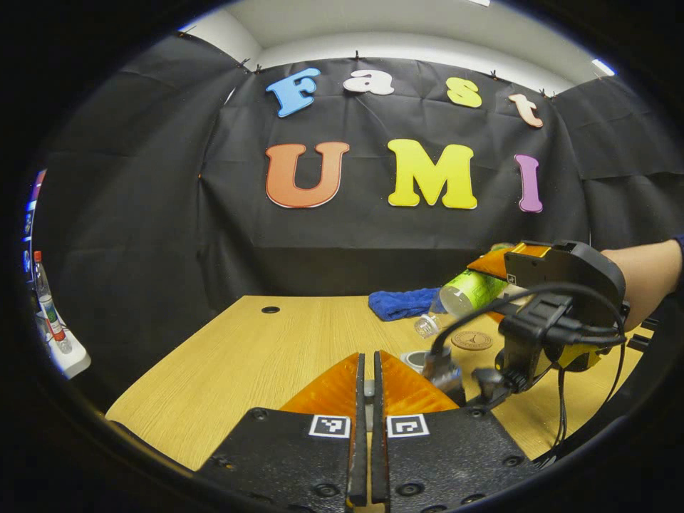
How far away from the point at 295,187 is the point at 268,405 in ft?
2.38

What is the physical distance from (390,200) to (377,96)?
556 mm

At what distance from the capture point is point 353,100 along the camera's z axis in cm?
73.9

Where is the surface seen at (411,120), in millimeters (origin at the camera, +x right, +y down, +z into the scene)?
(255, -614, 721)

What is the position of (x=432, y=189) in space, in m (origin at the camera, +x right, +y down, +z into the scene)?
(0.308, -0.270, 0.718)

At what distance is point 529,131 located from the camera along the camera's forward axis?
66.0 centimetres

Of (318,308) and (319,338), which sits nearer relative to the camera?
(319,338)

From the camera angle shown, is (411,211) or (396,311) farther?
(411,211)

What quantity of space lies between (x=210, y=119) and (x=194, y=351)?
982 millimetres

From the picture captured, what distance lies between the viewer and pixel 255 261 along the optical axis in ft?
2.51

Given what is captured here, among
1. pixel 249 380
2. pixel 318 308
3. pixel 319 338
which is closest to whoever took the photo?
pixel 249 380

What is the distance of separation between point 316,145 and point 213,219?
49.2cm

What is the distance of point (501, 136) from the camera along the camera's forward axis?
0.69 metres

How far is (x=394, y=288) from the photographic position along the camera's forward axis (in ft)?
2.42

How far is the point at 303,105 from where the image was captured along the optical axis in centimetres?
75.6

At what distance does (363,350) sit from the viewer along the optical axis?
0.38 metres

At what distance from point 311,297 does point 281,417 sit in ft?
2.27

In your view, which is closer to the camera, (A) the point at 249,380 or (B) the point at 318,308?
(A) the point at 249,380

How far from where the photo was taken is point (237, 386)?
0.822ft

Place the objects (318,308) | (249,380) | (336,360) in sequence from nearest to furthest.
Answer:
1. (249,380)
2. (336,360)
3. (318,308)

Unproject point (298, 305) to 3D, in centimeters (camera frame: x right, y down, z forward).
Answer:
(-13.2, 16.3, 65.5)

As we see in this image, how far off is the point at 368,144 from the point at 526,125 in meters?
0.86

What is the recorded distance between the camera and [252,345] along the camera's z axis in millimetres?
387
